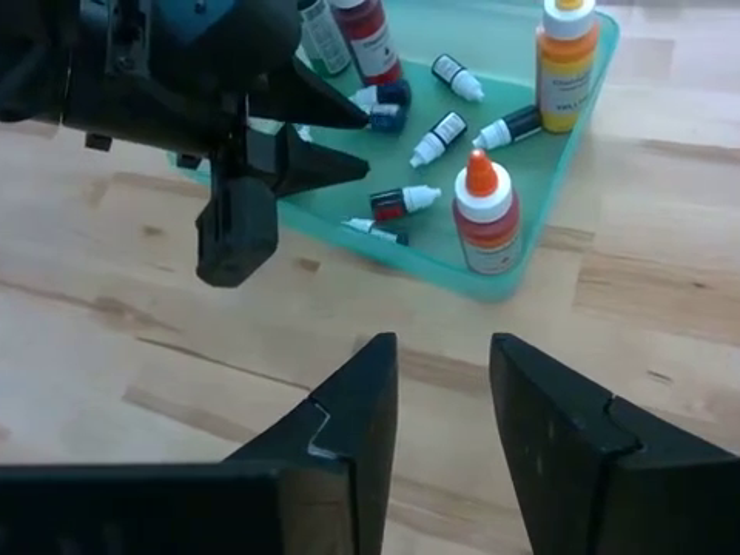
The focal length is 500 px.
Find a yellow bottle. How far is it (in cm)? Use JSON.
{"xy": [568, 33], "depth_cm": 27.1}
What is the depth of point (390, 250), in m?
0.345
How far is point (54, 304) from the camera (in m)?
0.398
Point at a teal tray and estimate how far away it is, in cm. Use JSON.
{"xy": [427, 23], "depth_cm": 41.8}
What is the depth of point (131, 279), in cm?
39.0
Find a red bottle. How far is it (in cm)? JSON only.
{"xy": [372, 54], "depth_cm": 36.2}
